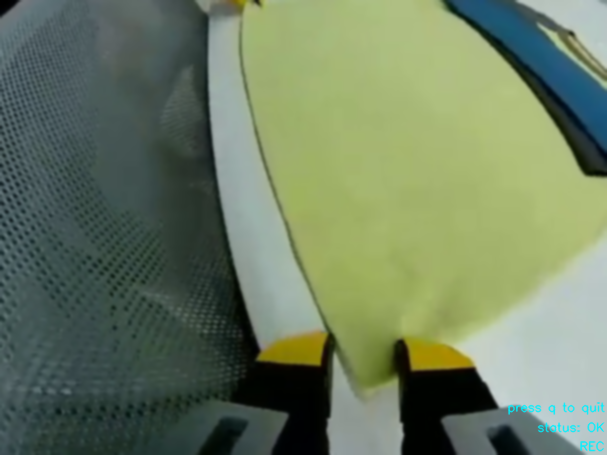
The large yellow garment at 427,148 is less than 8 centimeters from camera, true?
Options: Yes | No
No
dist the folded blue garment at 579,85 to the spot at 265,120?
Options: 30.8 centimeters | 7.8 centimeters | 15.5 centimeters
30.8 centimeters
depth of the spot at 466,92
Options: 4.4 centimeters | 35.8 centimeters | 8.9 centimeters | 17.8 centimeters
17.8 centimeters
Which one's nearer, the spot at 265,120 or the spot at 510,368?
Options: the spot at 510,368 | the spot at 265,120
the spot at 510,368
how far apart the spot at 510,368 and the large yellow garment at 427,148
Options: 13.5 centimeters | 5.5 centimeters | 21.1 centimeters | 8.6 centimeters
13.5 centimeters
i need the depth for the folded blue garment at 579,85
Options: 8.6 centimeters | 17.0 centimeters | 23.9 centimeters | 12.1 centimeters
17.0 centimeters
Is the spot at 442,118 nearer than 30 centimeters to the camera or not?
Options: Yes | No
Yes
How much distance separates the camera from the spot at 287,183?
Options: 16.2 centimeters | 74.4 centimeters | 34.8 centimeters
16.2 centimeters
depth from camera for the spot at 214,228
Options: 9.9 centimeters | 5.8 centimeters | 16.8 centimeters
16.8 centimeters
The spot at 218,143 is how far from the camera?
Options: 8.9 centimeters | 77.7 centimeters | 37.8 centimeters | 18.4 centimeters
18.4 centimeters
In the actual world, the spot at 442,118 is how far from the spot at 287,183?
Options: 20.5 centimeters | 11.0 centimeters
11.0 centimeters
